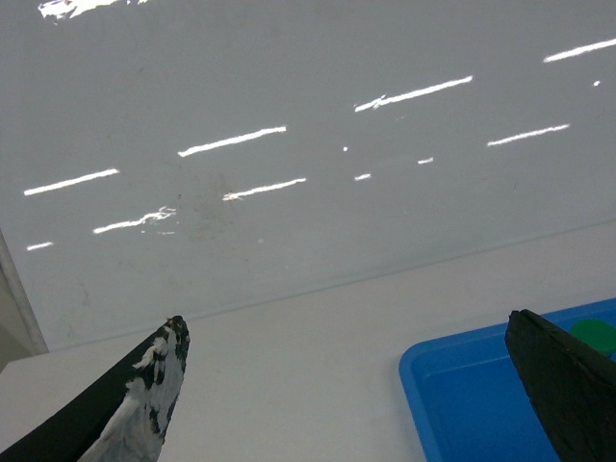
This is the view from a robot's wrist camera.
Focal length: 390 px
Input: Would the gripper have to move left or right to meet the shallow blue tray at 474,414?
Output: right
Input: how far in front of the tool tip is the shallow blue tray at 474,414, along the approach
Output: 16.7 cm
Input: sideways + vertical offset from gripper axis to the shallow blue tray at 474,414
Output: 15.1 cm right, 27.8 cm down
